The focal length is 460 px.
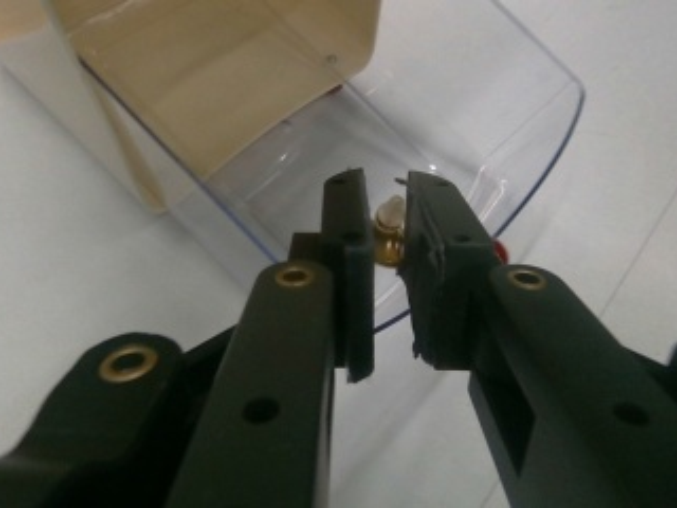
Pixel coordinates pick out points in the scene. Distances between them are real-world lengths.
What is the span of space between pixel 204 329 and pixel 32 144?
11.7 cm

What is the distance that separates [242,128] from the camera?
0.624ft

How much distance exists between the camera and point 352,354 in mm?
91

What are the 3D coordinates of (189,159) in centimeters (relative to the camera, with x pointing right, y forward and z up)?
(-5.8, 18.2, 3.7)

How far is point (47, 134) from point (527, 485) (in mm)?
227

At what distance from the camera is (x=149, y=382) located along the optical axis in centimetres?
6.2

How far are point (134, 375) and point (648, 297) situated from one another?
0.196 m

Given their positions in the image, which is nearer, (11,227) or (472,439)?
(472,439)

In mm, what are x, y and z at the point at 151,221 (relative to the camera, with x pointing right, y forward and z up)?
(-76, 188, 13)

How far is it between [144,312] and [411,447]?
106 mm

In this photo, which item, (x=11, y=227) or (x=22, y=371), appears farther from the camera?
(x=11, y=227)

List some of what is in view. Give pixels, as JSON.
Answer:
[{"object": "clear drawer", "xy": [496, 136]}]

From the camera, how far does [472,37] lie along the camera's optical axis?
9.99 inches

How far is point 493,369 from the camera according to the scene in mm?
79

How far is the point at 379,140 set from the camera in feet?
0.701

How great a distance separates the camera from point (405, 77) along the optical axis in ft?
0.771

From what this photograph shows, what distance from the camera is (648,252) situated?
193 mm

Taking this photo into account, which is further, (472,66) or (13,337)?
(472,66)
